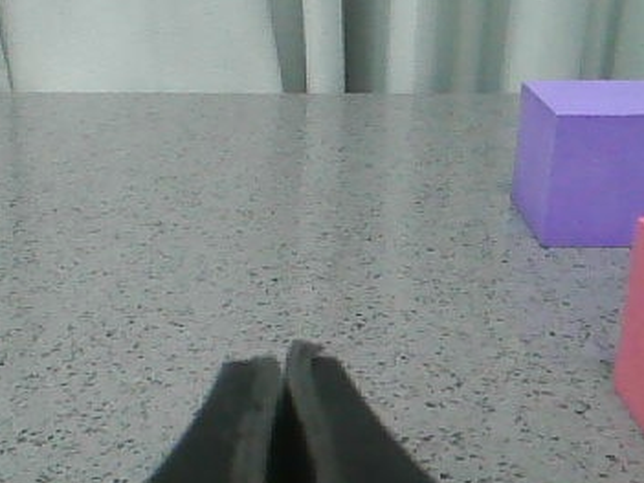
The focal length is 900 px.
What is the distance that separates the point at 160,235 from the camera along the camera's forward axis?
406 mm

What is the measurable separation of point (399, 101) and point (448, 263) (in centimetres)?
26.2

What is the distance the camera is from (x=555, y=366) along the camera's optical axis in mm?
309

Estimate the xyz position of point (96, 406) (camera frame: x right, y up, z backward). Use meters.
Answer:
(-0.071, -0.052, -0.282)

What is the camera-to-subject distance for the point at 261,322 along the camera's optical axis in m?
0.334

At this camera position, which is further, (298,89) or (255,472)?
(298,89)

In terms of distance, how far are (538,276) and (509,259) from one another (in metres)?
0.018

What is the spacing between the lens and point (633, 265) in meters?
0.281

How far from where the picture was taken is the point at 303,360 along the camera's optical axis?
11.4 centimetres

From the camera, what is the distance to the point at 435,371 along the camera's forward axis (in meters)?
0.305

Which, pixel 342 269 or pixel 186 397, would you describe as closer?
pixel 186 397

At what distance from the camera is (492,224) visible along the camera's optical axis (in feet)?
1.386

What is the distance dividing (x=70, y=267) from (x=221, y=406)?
0.294m

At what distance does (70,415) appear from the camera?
0.278 metres

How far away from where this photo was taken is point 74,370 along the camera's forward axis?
302mm

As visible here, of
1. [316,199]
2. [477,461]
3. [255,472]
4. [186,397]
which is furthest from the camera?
[316,199]

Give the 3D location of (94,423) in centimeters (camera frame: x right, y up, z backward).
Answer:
(-6.9, -5.5, -27.4)

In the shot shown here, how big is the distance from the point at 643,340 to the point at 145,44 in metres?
0.451

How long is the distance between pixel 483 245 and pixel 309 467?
32.1cm

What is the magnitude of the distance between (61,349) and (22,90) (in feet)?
1.257

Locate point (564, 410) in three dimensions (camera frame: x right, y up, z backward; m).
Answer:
(0.074, -0.052, -0.286)

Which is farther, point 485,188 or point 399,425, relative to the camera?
point 485,188

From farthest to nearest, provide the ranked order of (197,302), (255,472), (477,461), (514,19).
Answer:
1. (514,19)
2. (197,302)
3. (477,461)
4. (255,472)
